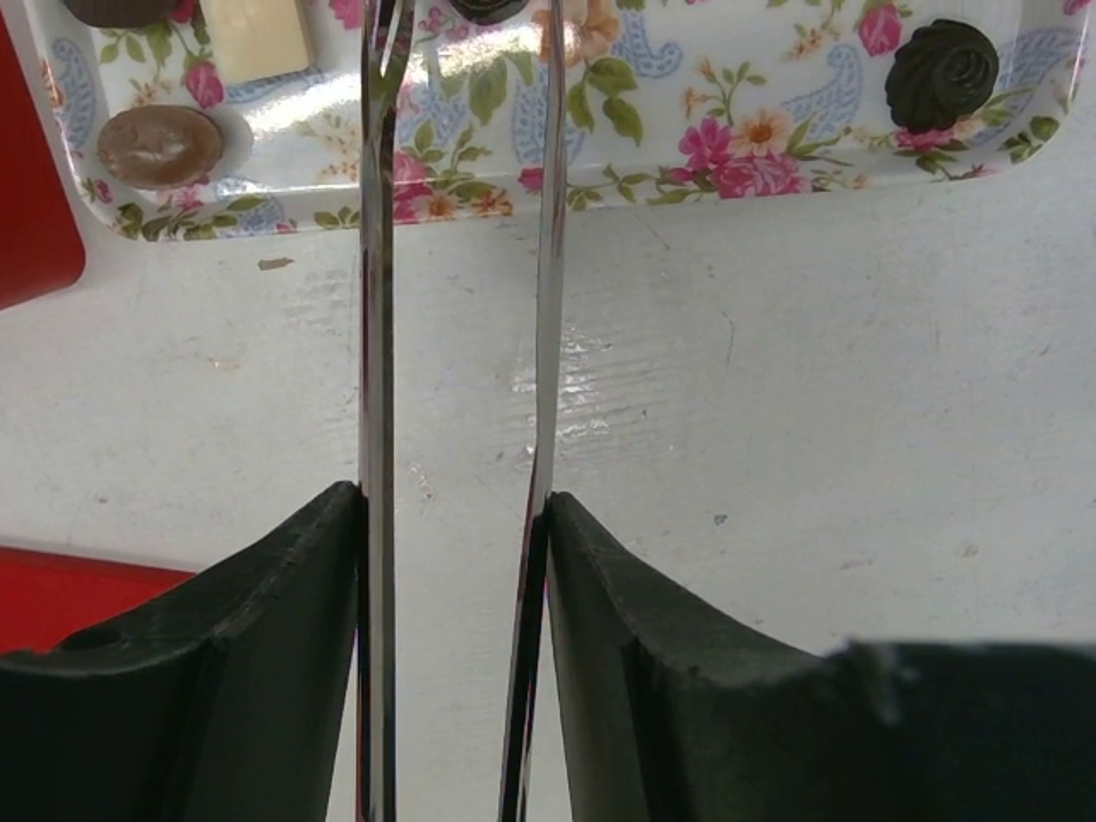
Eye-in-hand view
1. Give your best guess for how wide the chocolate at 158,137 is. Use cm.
2.4 cm
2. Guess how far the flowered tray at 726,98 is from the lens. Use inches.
8.8 in
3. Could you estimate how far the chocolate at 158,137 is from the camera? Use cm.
22.1 cm
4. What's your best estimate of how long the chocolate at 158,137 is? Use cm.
3.6 cm
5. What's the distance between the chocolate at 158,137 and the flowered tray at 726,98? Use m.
0.171 m
